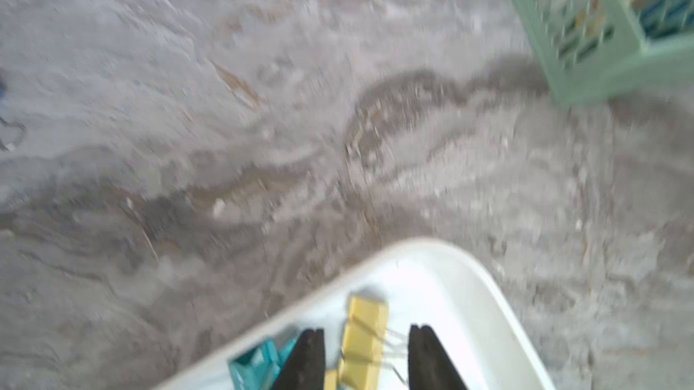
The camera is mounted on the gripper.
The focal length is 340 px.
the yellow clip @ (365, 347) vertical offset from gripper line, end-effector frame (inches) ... 4.9 down
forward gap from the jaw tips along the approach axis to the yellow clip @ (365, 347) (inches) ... 3.2
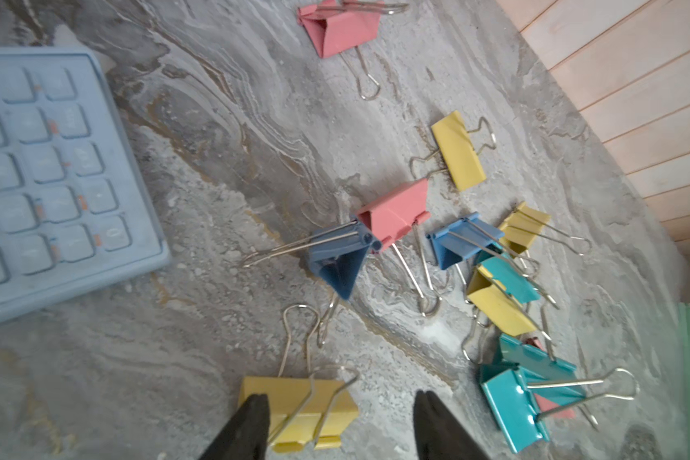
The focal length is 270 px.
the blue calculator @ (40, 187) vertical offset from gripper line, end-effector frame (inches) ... 2.5 up
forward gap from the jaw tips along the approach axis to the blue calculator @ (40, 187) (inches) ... 1.0
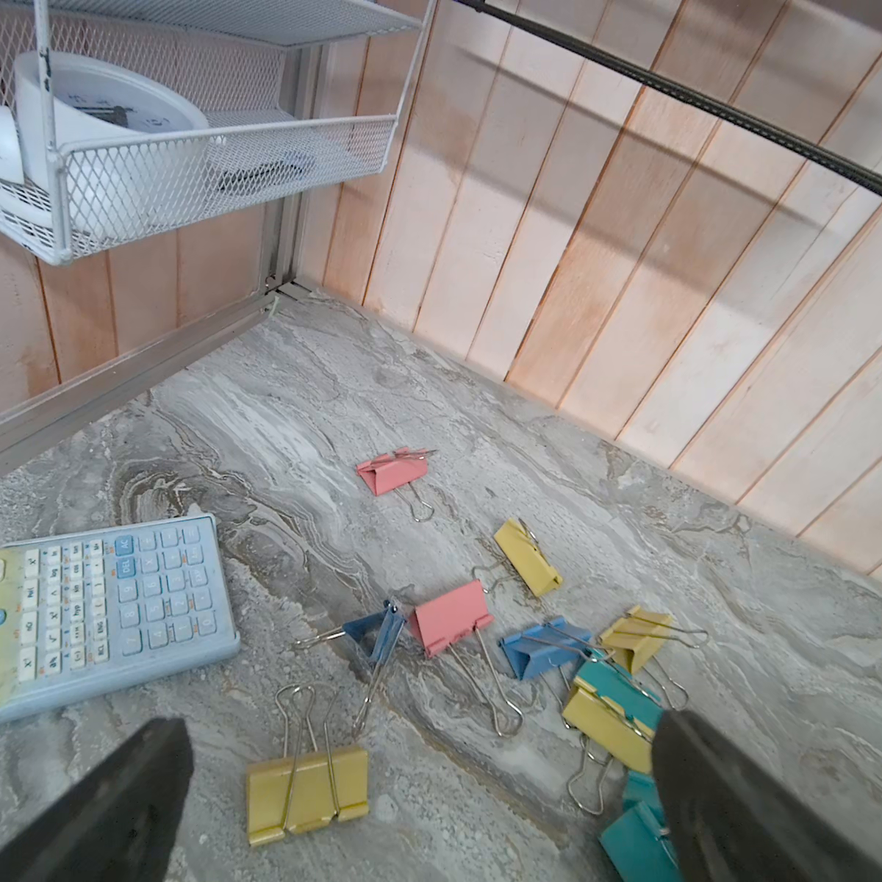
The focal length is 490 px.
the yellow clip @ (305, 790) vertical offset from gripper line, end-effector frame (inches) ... 4.9 down
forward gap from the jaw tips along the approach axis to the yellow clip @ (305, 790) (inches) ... 2.4
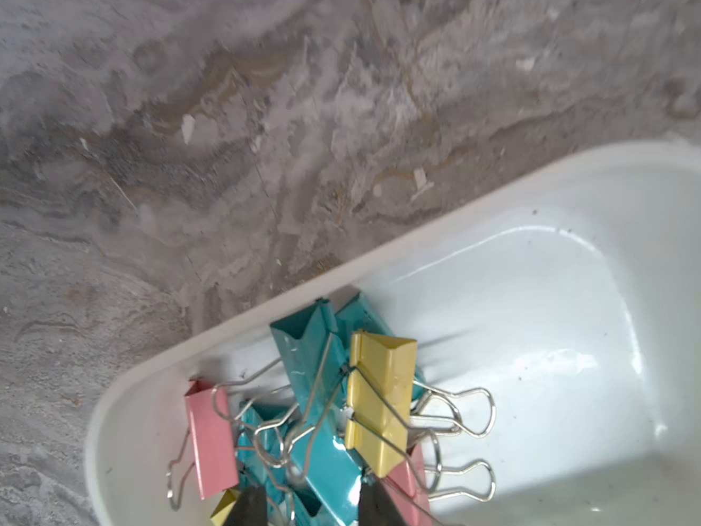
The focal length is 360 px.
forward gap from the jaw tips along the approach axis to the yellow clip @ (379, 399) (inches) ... 1.8
